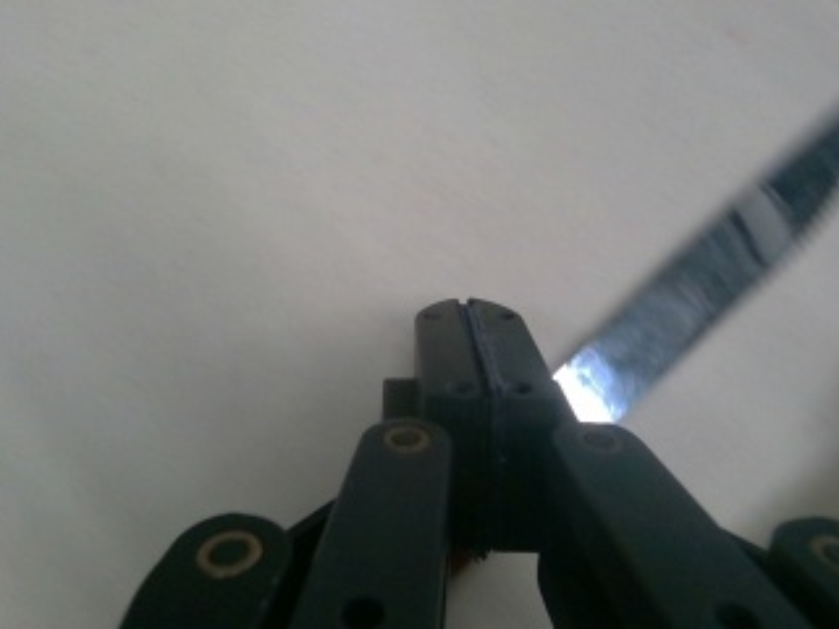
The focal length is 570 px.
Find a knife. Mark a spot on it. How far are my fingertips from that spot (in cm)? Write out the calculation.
Where the fingertips would meet: pixel (455, 347), depth ≈ 11.2 cm
Knife: pixel (748, 239), depth ≈ 11.5 cm
Ahead = object depth - fingertip depth = 11.5 - 11.2 = 0.3 cm
Right of the fingertips ≈ 6.0 cm
Down from the fingertips ≈ -2.2 cm
Distance = √(ahead² + right² + down²) = √(0.3² + 6.0² + (-2.2)²) = 6.4 cm
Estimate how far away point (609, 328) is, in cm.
11.4
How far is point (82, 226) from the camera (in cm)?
12.1
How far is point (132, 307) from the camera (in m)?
0.118
